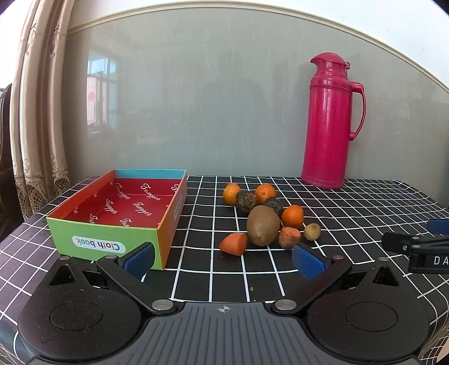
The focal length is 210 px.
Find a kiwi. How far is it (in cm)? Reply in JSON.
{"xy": [264, 222], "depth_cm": 27.7}
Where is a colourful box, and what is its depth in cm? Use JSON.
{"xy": [126, 209], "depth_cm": 36.5}
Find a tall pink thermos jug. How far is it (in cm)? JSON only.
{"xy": [329, 134], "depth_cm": 49.4}
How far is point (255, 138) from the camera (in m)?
0.60
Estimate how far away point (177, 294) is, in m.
0.20
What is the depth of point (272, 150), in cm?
61.3
